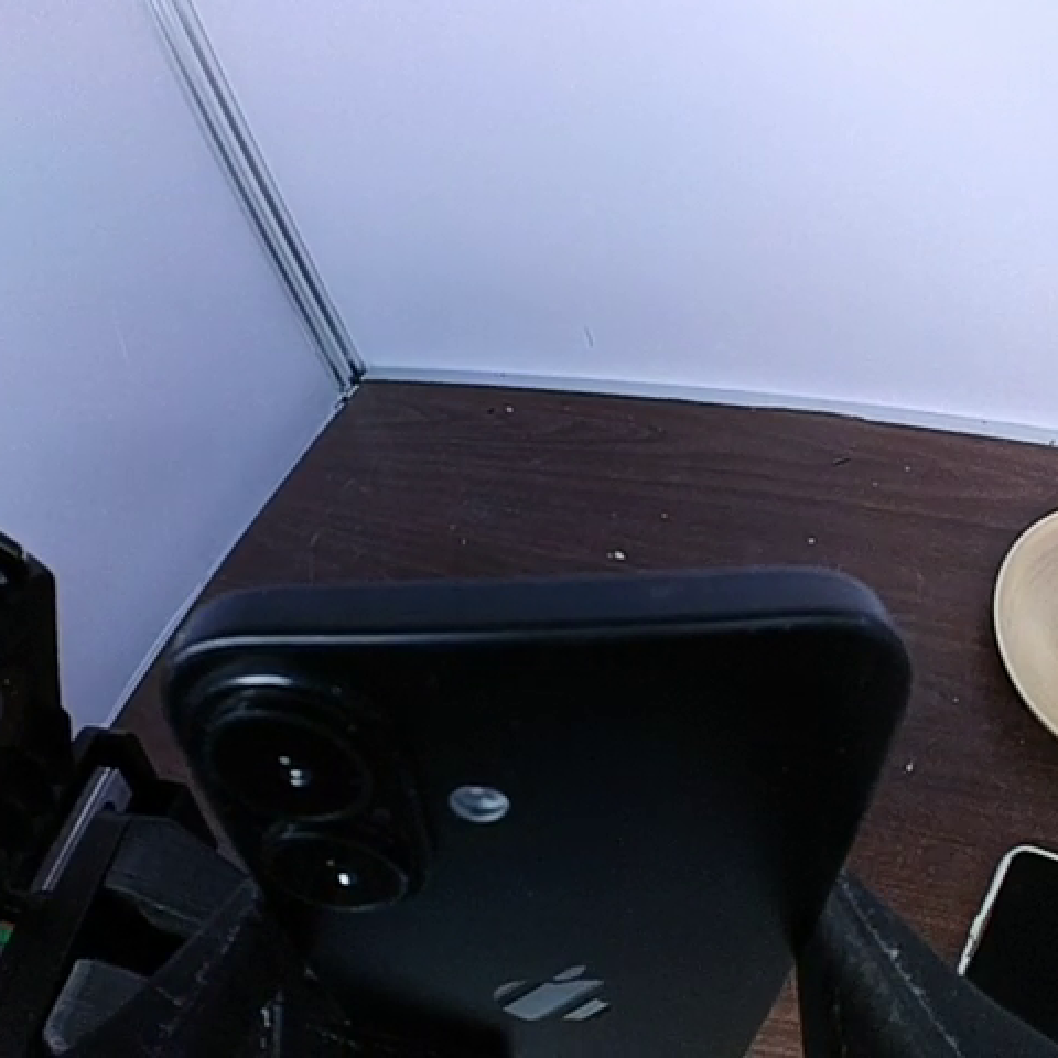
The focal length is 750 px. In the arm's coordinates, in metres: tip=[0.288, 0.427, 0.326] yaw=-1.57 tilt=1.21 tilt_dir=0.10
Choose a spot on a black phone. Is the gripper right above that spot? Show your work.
Black phone: at (558, 818)
Where the gripper would land: (558, 924)
Gap right in the picture: about 0.008 m
Gap up in the picture: about 0.003 m
Picture right, in the arm's axes = (cos(yaw), sin(yaw)) = (cos(-1.57), sin(-1.57)) = (0.001, -1.000)
Picture up, in the arm's axes = (-sin(yaw), cos(yaw)) = (1.000, 0.001)
Move = gap right * picture right + gap up * picture up = 0.008 * (0.001, -1.000) + 0.003 * (1.000, 0.001) = (0.003, -0.008) m
Target = tip + move = (0.288, 0.427) + (0.003, -0.008) = (0.291, 0.419) m
Length of the move = sqrt(0.003^2 + (-0.008)^2) = 0.009 m
Lined up (within 0.02 m)? 0.009 < 0.02, so yes
